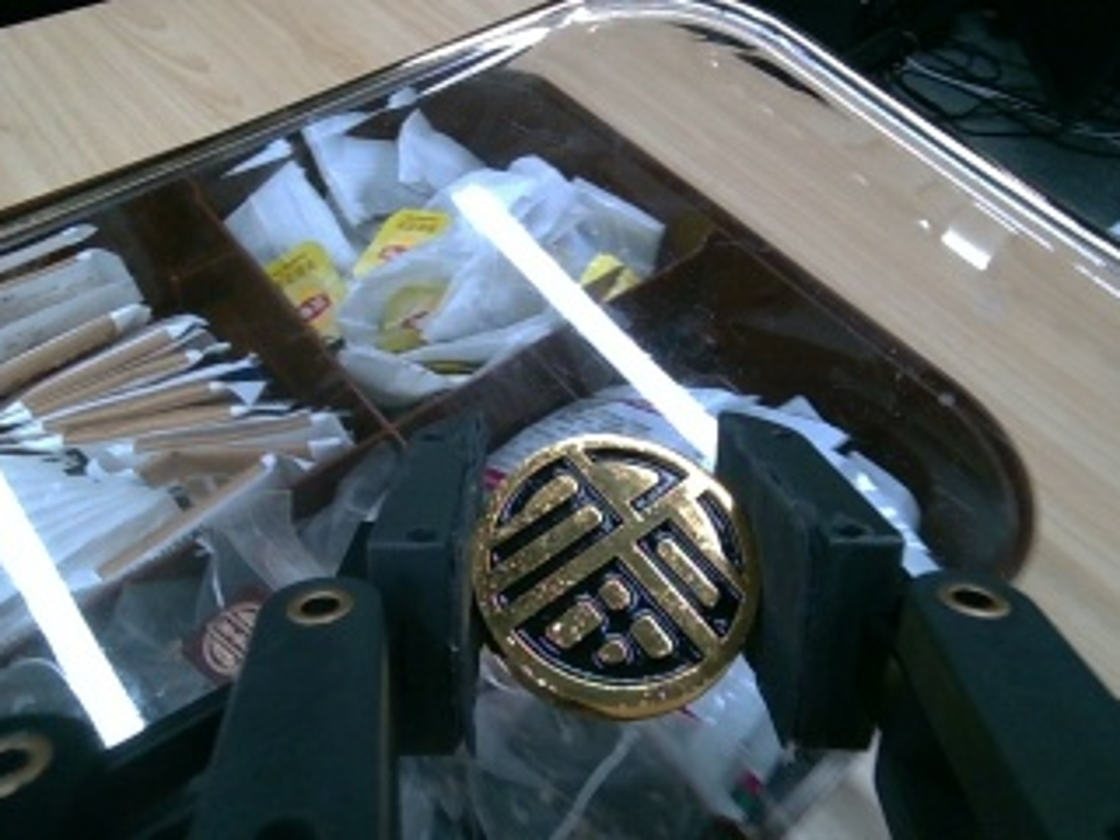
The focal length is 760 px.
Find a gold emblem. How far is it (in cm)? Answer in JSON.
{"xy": [614, 554], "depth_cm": 8.9}
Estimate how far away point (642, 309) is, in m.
0.24
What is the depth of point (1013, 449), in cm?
19.5
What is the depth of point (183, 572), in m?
0.17
